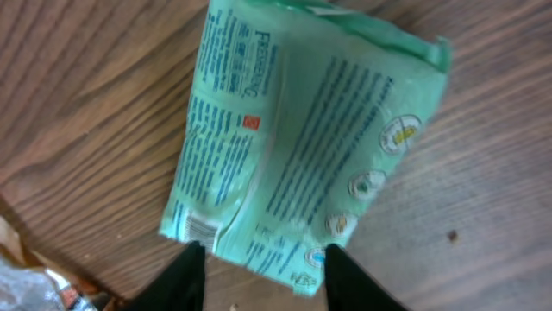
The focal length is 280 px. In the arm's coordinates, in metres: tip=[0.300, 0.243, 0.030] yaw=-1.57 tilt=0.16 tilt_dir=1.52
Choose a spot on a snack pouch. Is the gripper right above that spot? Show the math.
Snack pouch: pixel (319, 86)
Spot straight below the gripper: (279, 227)
Offset right in the picture ≈ 0.011 m
Offset up in the picture ≈ 0.055 m
Picture right, in the arm's axes = (cos(yaw), sin(yaw)) = (cos(-1.57), sin(-1.57)) = (0.001, -1.000)
Picture up, in the arm's axes = (-sin(yaw), cos(yaw)) = (1.000, 0.001)
Move = offset right × picture right + offset up × picture up = 0.011 × (0.001, -1.000) + 0.055 × (1.000, 0.001) = (0.055, -0.011) m
Target = tip + move = (0.300, 0.243) + (0.055, -0.011) = (0.355, 0.232) m
Length of the move = √(0.055² + (-0.011)²) = 0.056 m
Lined up (within 0.02 m)? 0.056 ≥ 0.02, so no
